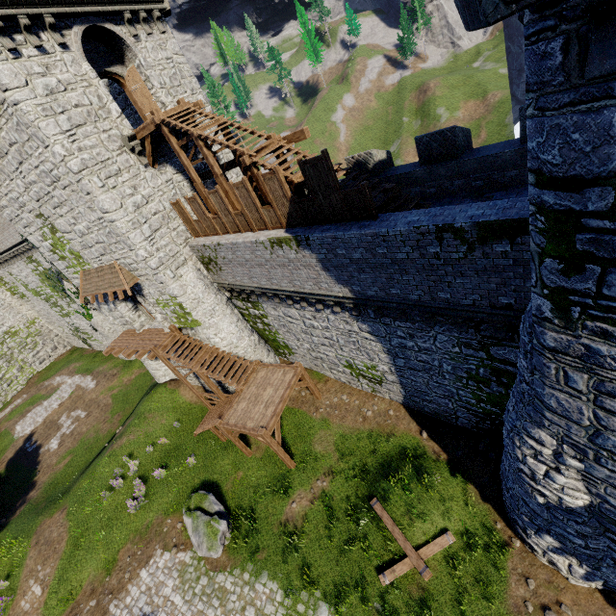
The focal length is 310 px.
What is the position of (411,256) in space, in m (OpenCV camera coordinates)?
(2.80, -1.39, 8.34)

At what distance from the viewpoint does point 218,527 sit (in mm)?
14016

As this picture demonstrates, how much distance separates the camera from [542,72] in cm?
331

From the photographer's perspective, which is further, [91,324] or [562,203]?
[91,324]

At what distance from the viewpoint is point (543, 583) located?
938 centimetres

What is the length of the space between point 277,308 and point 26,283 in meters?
32.4

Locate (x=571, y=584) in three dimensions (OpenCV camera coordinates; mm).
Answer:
(7806, 8205, 9133)

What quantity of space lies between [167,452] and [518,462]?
19.4 meters

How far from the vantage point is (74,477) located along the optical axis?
2166 cm

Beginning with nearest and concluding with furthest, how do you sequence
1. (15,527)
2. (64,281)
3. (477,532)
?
(477,532), (15,527), (64,281)

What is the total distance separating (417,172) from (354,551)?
14402 mm

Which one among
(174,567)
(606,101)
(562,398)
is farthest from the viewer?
(174,567)

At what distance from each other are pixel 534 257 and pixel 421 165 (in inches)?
295

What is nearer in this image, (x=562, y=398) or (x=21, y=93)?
(x=562, y=398)

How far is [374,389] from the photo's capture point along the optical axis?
1612cm

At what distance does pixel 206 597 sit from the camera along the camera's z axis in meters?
12.8

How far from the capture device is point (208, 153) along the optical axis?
12938mm

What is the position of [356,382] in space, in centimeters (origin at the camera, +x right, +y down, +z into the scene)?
(267, 409, 1691)

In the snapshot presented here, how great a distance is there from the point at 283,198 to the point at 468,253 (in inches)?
251

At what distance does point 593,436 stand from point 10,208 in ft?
85.3

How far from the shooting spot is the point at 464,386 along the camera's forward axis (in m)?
11.5

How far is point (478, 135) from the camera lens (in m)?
49.9

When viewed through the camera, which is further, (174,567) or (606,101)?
(174,567)
